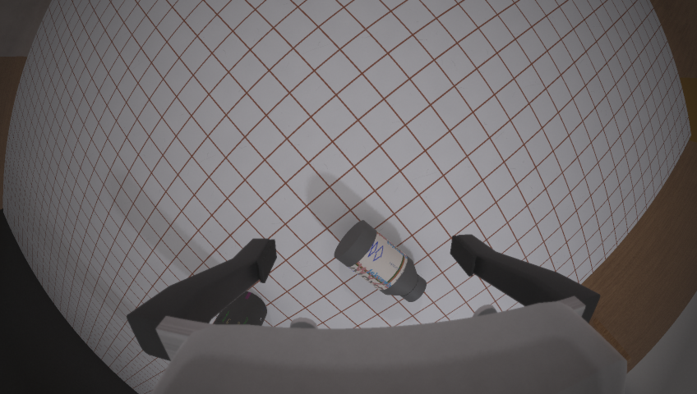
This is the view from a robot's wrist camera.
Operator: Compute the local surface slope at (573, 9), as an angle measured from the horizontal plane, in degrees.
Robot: 0°.
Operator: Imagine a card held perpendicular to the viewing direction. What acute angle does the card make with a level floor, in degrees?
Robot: 17°.
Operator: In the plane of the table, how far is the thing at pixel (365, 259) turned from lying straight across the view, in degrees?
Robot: 41°.
